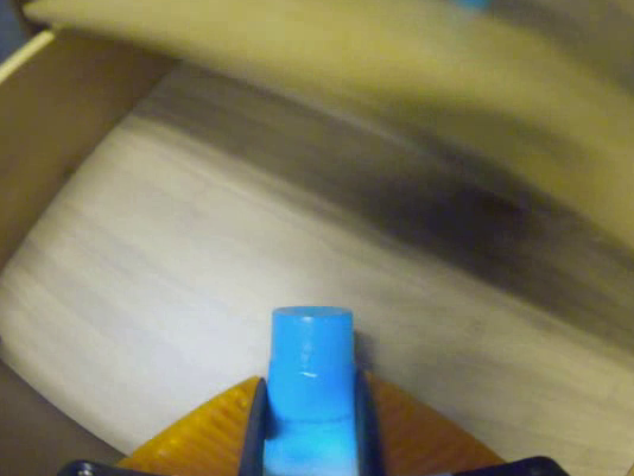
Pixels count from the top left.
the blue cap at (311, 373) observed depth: 0.138 m.
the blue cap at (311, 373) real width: 0.033 m.
